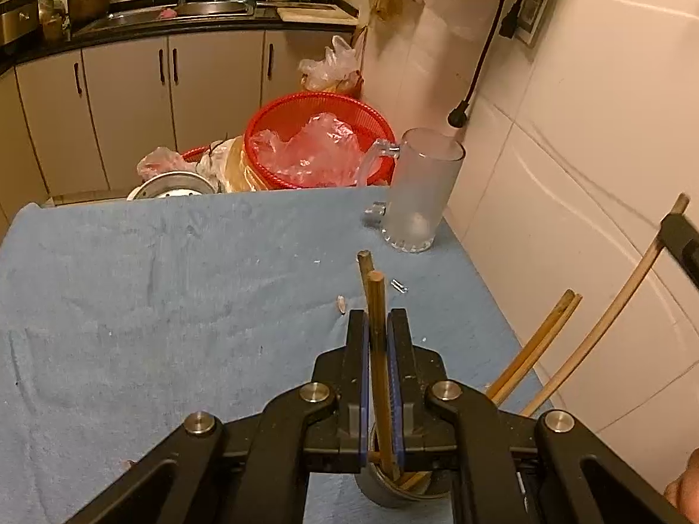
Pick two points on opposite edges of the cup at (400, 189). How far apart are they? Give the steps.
Real size ≈ 15.8 cm
Endpoints: (383, 237), (424, 128)
Size in pixels = √((424 - 383)² + (237 - 128)²) = 116 px
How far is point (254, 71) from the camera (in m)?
1.246
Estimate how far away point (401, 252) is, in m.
0.493
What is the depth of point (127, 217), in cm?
43.3
